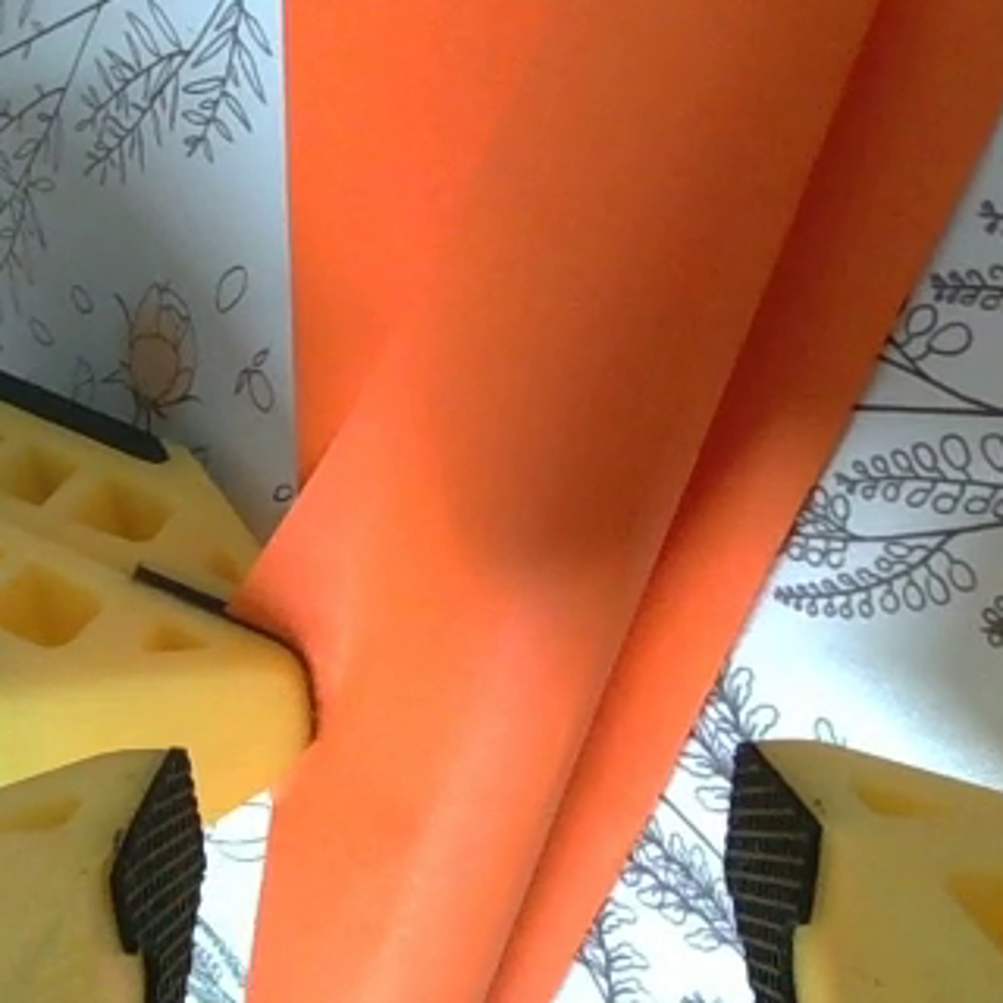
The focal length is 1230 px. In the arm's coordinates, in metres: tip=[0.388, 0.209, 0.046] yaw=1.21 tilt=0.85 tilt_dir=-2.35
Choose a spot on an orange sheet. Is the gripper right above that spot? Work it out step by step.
Orange sheet: pixel (459, 562)
Where the gripper would land: (689, 688)
Offset right in the image ≈ -0.016 m
Offset up in the image ≈ 0.012 m
Image right, in the arm's axes = (cos(yaw), sin(yaw)) = (cos(1.21), sin(1.21)) = (0.353, 0.936)
Image up, in the arm's axes = (-sin(yaw), cos(yaw)) = (-0.936, 0.353)
Move = offset right × image right + offset up × image up = -0.016 × (0.353, 0.936) + 0.012 × (-0.936, 0.353) = (-0.017, -0.011) m
Goal = tip + move = (0.388, 0.209) + (-0.017, -0.011) = (0.371, 0.198) m
Distance to move = √((-0.017)² + (-0.011)²) = 0.02025 m
Lined up (within 0.02 m)? 0.02025 ≥ 0.02, so no
